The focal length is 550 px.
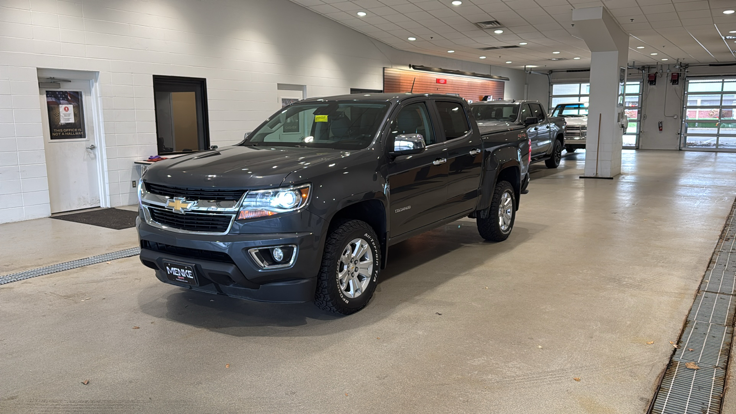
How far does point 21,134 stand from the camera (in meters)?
7.63

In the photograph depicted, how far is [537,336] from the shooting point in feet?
11.7

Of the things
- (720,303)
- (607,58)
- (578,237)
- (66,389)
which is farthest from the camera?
(607,58)

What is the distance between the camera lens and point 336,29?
13.0 meters

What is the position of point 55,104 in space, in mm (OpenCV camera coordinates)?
(-4607, -1515, 8180)

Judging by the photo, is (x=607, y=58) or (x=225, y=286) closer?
(x=225, y=286)

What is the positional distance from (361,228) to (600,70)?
10.3 meters

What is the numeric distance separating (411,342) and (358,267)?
71 centimetres

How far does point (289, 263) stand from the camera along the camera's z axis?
11.2 ft

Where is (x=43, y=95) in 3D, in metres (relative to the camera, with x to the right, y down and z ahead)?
(-4.69, -1.60, 8.02)

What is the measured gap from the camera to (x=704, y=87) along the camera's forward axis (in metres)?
22.2

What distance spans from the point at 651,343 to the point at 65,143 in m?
8.17

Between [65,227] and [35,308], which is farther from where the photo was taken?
[65,227]

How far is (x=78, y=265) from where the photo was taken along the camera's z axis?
17.7 ft

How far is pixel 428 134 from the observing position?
4.81 meters

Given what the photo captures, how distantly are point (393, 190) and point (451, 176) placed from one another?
2.99 feet

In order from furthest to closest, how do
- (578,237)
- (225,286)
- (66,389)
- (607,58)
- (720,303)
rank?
1. (607,58)
2. (578,237)
3. (720,303)
4. (225,286)
5. (66,389)

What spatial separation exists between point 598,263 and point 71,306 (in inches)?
180

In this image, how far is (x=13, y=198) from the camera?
25.0 feet

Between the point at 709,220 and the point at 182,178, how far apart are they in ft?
22.5

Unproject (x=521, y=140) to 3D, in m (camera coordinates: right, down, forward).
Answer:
(1.73, -0.74, 6.25)

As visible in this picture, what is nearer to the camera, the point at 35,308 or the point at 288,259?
the point at 288,259

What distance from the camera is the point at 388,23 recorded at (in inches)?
495
